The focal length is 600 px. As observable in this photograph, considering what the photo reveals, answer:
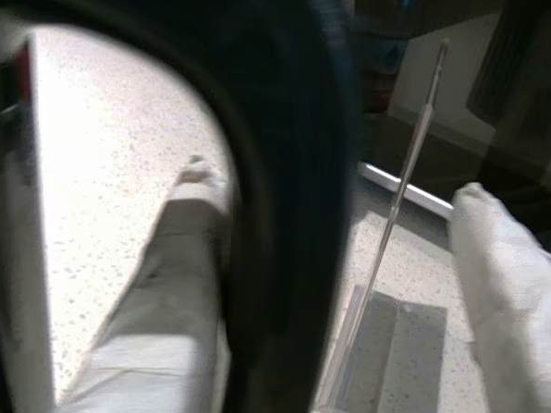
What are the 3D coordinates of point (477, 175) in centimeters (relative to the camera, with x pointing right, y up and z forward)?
(12.7, 1.9, 37.7)

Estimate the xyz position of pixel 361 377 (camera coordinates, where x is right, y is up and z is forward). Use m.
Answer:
(0.044, -0.088, 0.303)

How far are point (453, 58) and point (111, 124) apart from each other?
0.888 ft

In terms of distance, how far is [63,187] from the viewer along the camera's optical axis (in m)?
0.400

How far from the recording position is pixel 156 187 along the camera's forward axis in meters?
0.427

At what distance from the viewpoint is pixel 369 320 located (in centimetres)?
34.1

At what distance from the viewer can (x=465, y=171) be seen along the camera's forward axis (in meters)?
0.382

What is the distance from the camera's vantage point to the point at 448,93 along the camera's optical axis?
368mm

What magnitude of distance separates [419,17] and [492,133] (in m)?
0.081

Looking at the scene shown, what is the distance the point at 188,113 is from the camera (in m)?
0.541

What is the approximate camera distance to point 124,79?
564 mm

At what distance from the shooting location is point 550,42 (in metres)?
0.317

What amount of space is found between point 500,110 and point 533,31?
0.157 feet

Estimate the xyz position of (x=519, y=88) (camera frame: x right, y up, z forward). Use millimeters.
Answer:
(137, 66, 338)

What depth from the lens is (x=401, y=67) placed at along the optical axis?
1.240ft

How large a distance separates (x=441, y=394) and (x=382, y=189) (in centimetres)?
17.0
